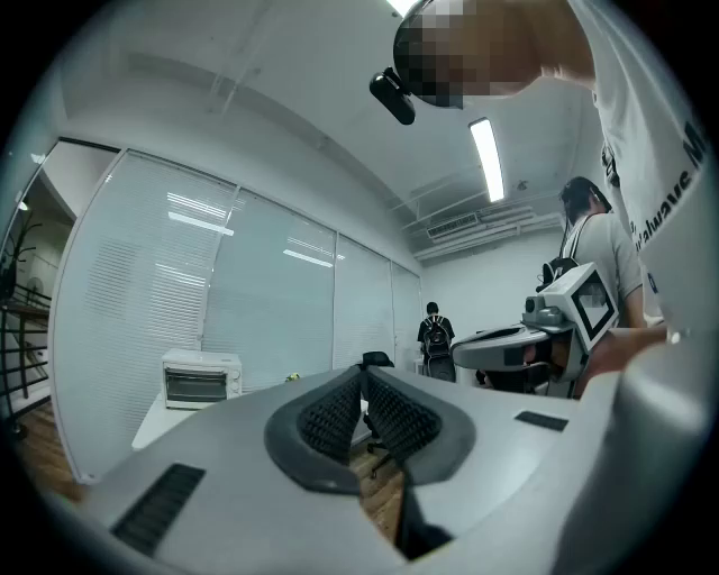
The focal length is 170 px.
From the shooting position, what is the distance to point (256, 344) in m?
1.021

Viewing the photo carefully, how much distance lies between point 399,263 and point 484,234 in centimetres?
156.8

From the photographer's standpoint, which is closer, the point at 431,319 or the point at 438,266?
the point at 431,319

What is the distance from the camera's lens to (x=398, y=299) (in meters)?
2.552

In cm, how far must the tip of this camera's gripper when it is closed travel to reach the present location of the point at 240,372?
90.0

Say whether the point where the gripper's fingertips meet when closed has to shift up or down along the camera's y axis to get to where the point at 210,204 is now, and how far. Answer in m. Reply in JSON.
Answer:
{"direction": "up", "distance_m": 0.629}

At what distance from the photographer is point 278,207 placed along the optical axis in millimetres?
1317

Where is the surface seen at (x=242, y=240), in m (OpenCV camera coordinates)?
(-0.856, -0.324, 1.058)

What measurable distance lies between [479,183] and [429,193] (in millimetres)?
800

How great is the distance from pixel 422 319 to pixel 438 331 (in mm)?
1004

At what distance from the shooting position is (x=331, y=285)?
1639mm

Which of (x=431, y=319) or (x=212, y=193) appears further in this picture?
(x=431, y=319)

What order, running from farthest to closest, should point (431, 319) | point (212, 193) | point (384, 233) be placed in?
1. point (384, 233)
2. point (431, 319)
3. point (212, 193)

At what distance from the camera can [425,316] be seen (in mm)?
3211

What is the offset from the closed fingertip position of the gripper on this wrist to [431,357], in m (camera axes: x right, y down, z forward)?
(0.975, 0.941, 2.005)

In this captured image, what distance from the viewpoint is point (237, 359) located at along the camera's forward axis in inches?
31.92

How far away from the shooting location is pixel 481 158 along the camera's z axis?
1242mm

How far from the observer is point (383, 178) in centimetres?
221.1

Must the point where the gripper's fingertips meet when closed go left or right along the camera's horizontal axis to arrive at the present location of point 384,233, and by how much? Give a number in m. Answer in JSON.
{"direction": "right", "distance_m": 0.380}

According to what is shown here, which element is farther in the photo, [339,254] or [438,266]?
[438,266]

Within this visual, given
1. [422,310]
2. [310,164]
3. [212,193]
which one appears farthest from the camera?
[422,310]

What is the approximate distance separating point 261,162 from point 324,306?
1472mm

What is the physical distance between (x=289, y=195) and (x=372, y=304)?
149.6 centimetres

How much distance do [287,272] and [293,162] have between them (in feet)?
3.991

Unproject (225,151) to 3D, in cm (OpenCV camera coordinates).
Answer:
(-112.8, -112.7, 95.3)

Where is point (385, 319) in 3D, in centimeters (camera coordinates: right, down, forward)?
(34.2, 45.7, 221.9)

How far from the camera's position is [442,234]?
107.49 inches
